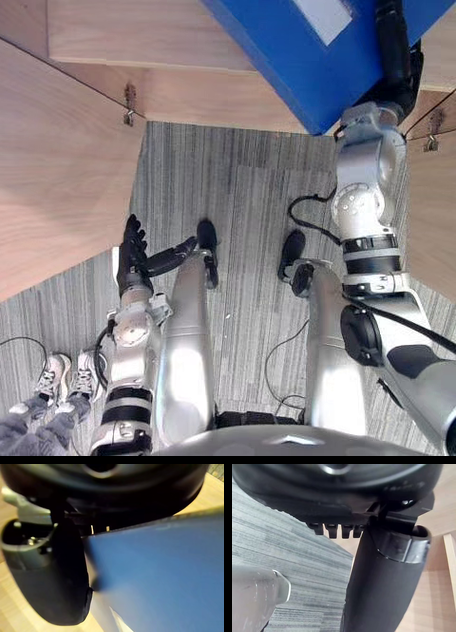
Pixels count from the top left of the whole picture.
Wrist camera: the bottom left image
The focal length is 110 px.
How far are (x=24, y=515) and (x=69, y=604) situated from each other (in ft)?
0.176

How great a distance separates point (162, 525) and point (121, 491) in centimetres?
2.6

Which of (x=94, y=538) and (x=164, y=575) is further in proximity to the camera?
(x=94, y=538)

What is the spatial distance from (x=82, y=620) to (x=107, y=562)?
0.052 metres

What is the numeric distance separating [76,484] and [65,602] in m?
0.063

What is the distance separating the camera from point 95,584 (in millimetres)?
86

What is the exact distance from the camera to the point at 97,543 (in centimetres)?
5.9

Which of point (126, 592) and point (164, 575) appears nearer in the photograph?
point (164, 575)

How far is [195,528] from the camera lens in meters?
0.028

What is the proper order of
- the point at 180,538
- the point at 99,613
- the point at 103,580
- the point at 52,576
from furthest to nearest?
the point at 99,613 > the point at 103,580 > the point at 52,576 > the point at 180,538

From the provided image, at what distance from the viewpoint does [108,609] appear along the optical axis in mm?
91

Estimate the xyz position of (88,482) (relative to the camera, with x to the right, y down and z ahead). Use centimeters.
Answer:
(-1.1, -2.7, 4.3)

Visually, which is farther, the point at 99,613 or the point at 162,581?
the point at 99,613

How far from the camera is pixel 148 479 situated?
44 mm

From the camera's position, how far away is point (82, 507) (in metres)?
0.052

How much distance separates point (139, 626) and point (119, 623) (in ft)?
0.087

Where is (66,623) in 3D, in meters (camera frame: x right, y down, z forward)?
(-0.033, 0.052, 0.072)

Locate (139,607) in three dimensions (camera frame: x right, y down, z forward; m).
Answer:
(0.014, 0.032, 0.058)

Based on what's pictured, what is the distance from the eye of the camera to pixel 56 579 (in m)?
0.054

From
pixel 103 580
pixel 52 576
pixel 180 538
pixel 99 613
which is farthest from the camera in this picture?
pixel 99 613

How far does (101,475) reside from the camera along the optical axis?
0.042 meters

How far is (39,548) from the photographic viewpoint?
4.5cm

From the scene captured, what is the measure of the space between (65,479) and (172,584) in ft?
0.187
